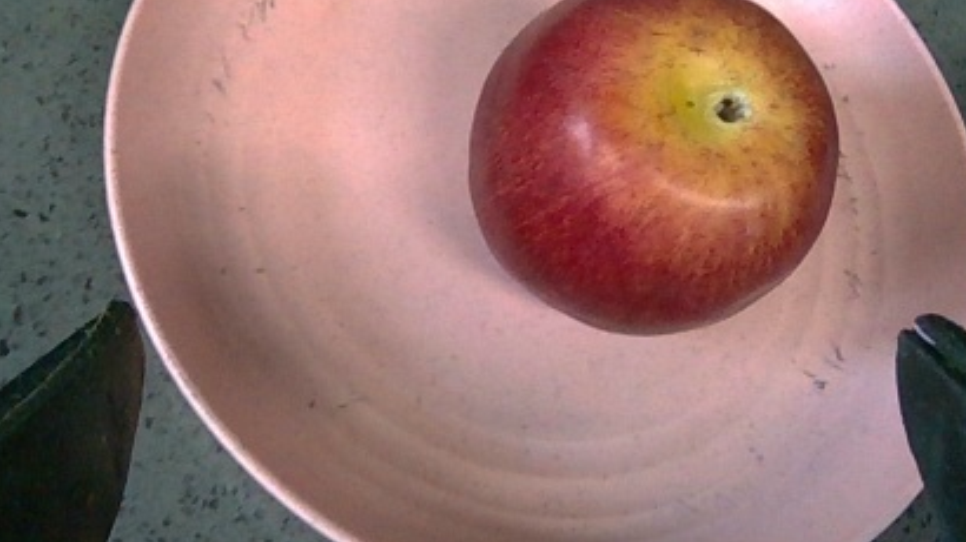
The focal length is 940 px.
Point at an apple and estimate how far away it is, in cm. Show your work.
Pixel: (653, 142)
Edges: (470, 155), (837, 155)
Span in the image = 837 - 470 = 367 px
Physical span ≈ 7.8 cm
Distance = focal length × physical span / span in the image = 940 × 7.8 / 367 = 20.0 cm
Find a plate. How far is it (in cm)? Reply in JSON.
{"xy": [528, 463], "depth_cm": 21.4}
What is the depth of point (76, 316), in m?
0.212
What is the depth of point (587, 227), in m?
0.188
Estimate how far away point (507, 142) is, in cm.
20.2
